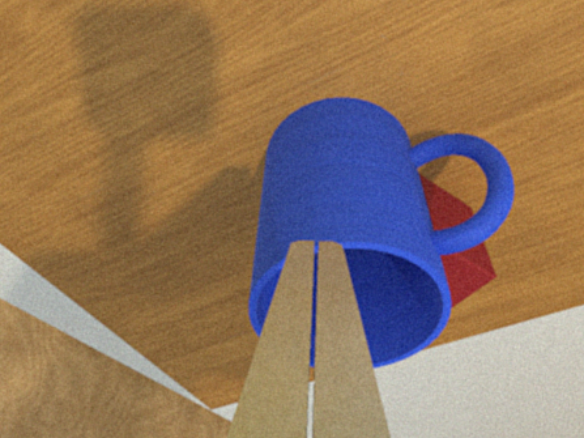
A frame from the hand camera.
For this image, is the camera closer to pixel (209, 415) or not, when compared with pixel (288, 92)? Yes or no?
no

For this image, is the camera closer to the mug seen at (371, 204) or not, when compared with pixel (299, 38)? Yes or no?
yes

For this image, is the camera closer to pixel (427, 225) or not, when compared with pixel (469, 126)? Yes or no?
yes

For this image, is the camera closer to pixel (124, 164) or not, when compared with pixel (531, 38)? Yes or no?
no

Distance from pixel (209, 415) to the mug seen at (371, 204)?
66.8cm

